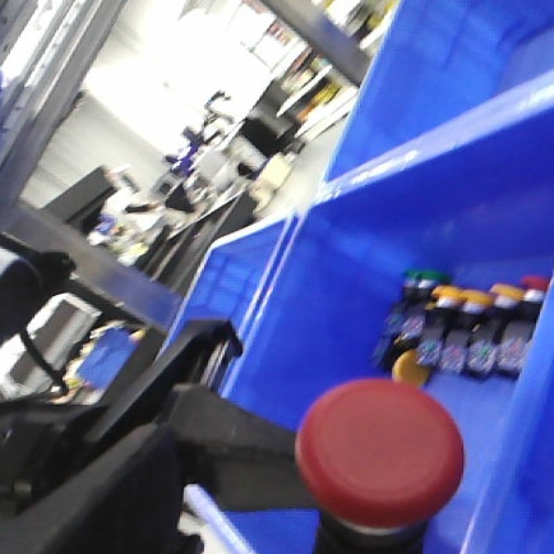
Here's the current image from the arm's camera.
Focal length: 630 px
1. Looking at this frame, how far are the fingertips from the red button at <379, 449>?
1.9 cm
